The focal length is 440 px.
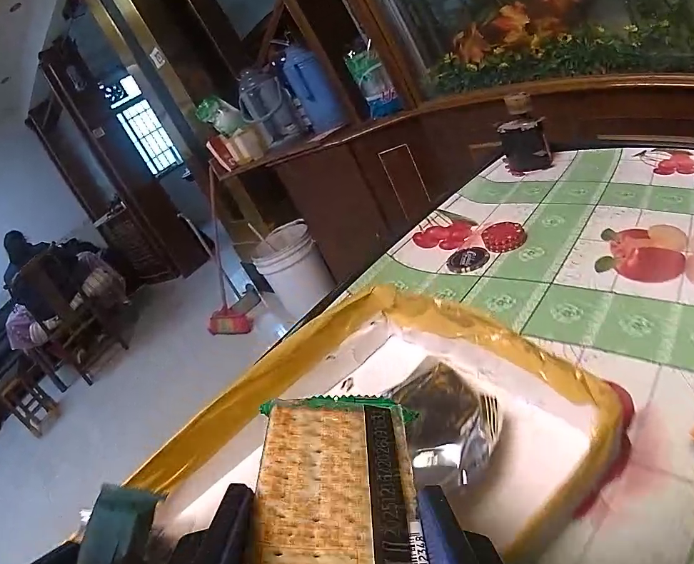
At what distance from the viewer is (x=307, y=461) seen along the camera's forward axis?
0.403 ft

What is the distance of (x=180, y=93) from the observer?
72.96 inches

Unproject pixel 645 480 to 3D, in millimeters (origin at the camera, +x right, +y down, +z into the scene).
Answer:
(134, 78, 146)

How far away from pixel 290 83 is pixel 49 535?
2235mm

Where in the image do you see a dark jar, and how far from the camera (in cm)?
(525, 141), 47.2 cm

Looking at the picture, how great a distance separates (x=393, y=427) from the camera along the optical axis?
13.6cm

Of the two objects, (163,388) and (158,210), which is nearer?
(163,388)

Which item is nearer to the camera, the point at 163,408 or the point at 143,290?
the point at 163,408

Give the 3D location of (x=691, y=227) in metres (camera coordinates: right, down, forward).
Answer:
(0.277, -0.063, 0.277)

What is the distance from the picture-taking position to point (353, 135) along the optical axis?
4.538 ft

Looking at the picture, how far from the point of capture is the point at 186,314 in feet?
9.423

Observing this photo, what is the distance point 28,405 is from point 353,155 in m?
3.021

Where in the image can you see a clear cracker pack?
[321,533]

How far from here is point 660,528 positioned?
12.5 cm

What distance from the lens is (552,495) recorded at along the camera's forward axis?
12.9 centimetres

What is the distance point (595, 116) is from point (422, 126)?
551 millimetres

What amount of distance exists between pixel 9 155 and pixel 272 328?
398.8 centimetres

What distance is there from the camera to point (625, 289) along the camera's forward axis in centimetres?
25.3

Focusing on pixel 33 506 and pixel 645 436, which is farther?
pixel 33 506
